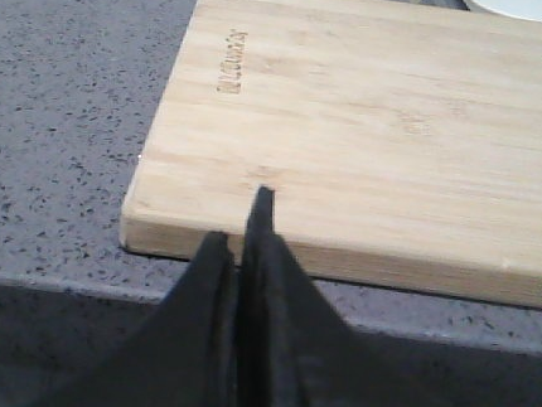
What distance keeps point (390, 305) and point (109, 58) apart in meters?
0.191

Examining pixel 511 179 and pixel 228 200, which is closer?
pixel 228 200

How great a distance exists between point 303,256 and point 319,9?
209 mm

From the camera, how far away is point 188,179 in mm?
208

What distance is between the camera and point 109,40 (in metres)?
0.323

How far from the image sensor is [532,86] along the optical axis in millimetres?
310

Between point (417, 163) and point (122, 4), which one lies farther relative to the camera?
point (122, 4)

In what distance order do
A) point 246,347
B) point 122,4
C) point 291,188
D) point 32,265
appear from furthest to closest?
point 122,4 → point 291,188 → point 32,265 → point 246,347

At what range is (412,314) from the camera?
0.196 metres

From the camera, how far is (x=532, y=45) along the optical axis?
0.356m

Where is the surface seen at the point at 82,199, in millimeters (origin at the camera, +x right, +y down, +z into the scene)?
(-66, -1, 217)

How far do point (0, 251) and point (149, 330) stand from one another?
0.417 feet

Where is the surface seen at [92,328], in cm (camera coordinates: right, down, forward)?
(-5.4, 3.8, 19.2)

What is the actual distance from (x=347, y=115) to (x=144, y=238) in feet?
0.354

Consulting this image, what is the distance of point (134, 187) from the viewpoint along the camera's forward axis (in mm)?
202

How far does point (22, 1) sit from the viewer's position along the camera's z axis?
348 mm

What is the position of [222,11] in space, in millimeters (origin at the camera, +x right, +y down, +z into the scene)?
(-27, -106, 334)

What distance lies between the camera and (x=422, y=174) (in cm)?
23.2

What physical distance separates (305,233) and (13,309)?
0.091 meters

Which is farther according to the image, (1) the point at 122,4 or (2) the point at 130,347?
(1) the point at 122,4

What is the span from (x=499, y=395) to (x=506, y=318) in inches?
0.91

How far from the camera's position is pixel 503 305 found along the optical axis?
0.675 feet

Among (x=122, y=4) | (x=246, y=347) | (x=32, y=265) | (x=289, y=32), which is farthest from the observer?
(x=122, y=4)
